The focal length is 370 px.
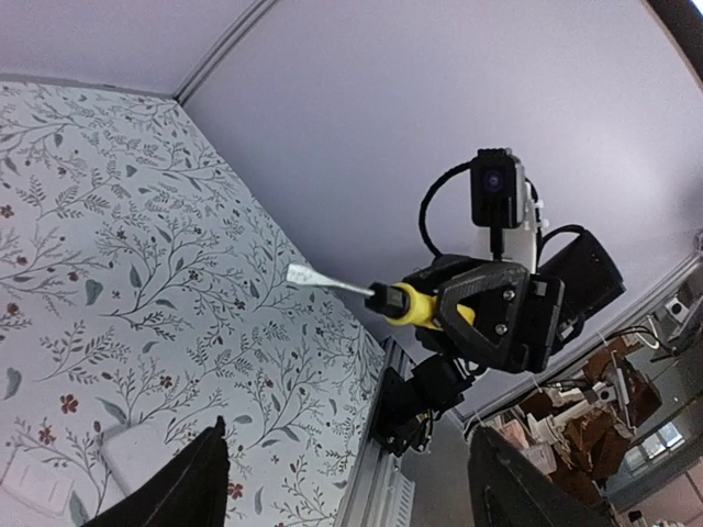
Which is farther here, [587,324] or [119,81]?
[587,324]

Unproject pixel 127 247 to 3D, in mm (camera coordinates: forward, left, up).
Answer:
(380, 253, 12)

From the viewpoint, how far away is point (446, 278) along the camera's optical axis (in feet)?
0.655

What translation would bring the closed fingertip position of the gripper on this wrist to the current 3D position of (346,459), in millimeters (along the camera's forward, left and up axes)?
(348, 3, -211)

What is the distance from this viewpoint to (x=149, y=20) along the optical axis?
0.496 metres

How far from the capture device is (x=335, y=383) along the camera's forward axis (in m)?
0.540

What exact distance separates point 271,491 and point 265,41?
81.2 cm

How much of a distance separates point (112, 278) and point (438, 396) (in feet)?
1.559

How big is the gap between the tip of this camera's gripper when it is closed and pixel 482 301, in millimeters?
148

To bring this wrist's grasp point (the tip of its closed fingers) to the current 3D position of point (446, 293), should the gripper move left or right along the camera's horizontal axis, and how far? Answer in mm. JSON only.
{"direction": "right", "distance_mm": 47}

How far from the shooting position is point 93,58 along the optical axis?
0.467m

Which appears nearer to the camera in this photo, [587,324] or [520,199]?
[520,199]

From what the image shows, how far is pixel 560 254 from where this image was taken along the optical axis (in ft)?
0.910

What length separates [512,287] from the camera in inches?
8.24

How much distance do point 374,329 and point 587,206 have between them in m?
0.515

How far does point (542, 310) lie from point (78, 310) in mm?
378

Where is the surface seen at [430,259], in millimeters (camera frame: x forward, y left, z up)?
(735, -162, -3)

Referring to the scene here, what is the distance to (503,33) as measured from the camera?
596 mm

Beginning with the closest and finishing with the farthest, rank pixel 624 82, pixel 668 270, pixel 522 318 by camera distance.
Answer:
pixel 522 318 < pixel 624 82 < pixel 668 270

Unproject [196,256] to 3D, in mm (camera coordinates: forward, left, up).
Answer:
(473, 204, 2)

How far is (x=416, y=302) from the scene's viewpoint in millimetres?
165

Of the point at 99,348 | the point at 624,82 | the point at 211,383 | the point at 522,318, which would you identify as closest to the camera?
the point at 522,318

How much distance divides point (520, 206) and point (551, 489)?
7.90 inches

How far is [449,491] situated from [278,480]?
389 millimetres

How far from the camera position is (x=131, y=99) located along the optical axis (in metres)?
0.562

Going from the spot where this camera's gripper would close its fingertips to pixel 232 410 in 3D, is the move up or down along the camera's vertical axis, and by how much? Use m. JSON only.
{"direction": "down", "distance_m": 0.108}

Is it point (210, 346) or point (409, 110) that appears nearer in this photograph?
point (210, 346)
